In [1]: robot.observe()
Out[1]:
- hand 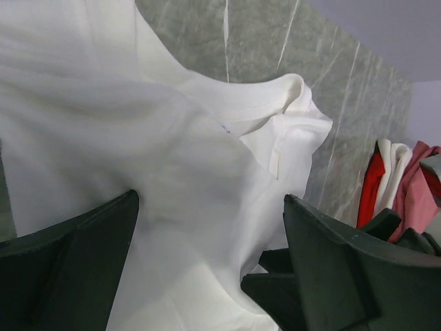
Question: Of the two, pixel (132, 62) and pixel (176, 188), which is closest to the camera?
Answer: pixel (132, 62)

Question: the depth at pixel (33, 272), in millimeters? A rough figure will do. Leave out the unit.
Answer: 68

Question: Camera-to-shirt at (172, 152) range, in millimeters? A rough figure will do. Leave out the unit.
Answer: 158

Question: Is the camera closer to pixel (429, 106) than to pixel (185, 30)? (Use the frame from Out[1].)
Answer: No

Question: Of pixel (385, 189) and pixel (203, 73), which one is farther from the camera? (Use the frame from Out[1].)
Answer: pixel (385, 189)

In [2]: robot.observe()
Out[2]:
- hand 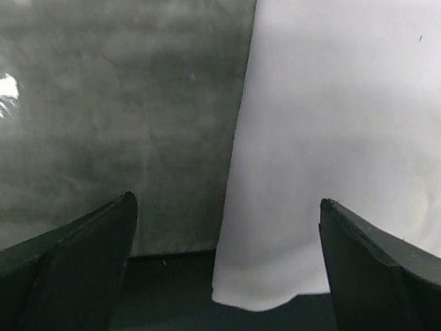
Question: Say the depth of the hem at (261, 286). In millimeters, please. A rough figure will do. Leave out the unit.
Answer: 185

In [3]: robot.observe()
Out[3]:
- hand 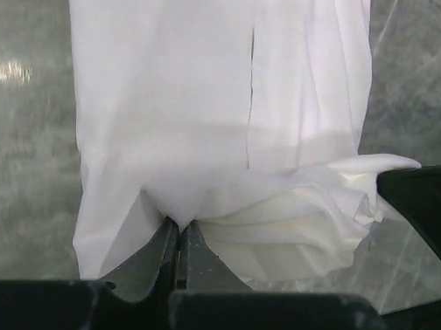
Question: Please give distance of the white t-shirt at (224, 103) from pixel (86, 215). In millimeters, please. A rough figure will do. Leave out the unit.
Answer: 114

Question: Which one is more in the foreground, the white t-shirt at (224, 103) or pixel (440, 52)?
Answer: white t-shirt at (224, 103)

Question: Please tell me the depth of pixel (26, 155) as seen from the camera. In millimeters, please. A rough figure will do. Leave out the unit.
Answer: 185

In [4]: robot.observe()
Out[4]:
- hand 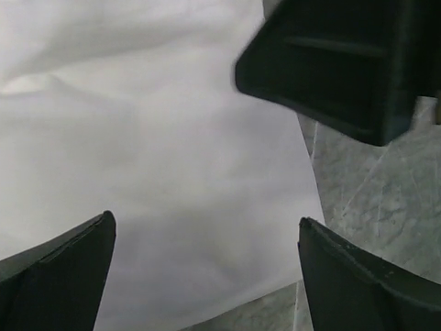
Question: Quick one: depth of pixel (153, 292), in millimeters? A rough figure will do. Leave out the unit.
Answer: 210

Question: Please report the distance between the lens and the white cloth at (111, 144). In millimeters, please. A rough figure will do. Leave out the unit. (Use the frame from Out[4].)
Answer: 213

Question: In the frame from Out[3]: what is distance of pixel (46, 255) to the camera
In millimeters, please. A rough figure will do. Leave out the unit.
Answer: 193

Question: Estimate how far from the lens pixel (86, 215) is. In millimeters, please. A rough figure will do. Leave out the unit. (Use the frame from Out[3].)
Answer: 199

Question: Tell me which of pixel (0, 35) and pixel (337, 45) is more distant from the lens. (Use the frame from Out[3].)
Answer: pixel (337, 45)

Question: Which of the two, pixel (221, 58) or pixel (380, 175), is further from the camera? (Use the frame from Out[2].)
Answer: pixel (380, 175)

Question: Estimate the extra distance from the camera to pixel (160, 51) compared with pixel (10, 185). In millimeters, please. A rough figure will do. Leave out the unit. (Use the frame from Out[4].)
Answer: 47

